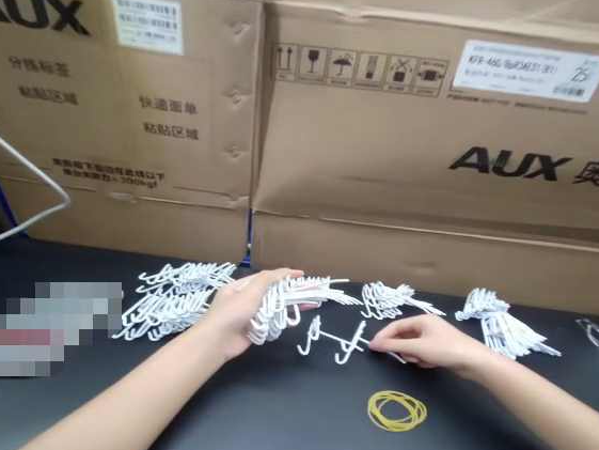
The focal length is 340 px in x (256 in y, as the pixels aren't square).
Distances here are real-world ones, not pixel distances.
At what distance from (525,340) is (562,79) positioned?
364 mm

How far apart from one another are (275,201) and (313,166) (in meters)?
0.078

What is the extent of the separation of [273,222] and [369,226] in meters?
0.139

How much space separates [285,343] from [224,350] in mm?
97

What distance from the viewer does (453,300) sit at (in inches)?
19.46

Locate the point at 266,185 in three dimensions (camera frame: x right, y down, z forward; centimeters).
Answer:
(-4.3, -6.6, 47.9)

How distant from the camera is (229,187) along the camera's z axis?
489 millimetres

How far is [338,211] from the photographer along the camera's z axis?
0.477 m

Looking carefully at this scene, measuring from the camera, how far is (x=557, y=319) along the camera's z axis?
18.65 inches

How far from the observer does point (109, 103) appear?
17.92 inches

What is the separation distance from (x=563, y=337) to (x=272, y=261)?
472 mm

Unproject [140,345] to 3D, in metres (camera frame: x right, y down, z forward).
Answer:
(-0.166, 0.164, 0.329)

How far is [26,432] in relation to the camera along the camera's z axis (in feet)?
0.620

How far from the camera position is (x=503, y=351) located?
1.152ft

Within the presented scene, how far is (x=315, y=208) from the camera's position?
480mm

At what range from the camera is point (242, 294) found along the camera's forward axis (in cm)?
28.6

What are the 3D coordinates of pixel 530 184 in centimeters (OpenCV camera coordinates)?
(28.3, -6.4, 42.3)
